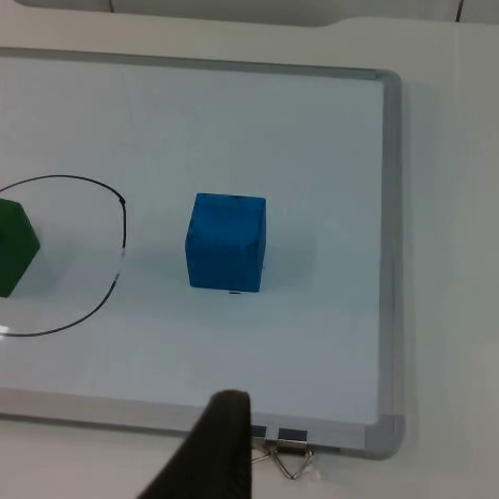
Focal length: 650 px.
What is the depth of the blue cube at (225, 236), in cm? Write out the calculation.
Real span ~ 6.6 cm
Endpoints: (221, 289), (229, 196)
Span in pixels = sqrt((229 - 221)**2 + (289 - 196)**2) = 93 px
Depth = focal length * real span / span in pixels = 650 * 6.6 / 93 = 46.1 cm
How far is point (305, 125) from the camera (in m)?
0.585
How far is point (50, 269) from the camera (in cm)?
48.1
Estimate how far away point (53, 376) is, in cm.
42.5
